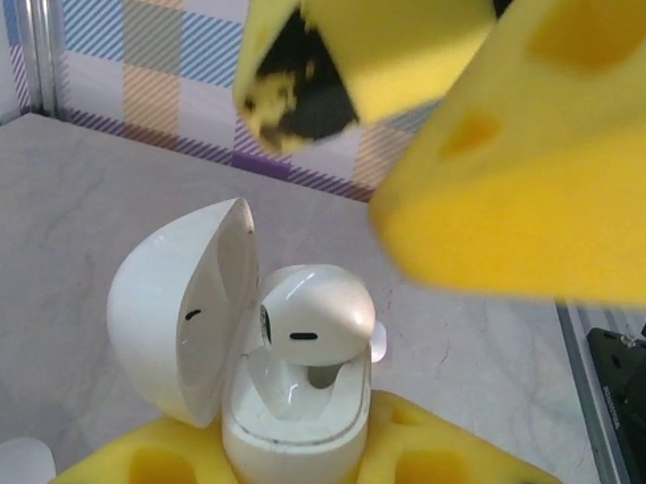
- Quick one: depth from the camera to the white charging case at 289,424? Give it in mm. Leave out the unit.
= 65
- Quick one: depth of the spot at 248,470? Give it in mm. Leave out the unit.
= 65
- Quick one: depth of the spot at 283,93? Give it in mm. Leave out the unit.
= 91
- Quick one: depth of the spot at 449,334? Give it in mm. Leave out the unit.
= 492
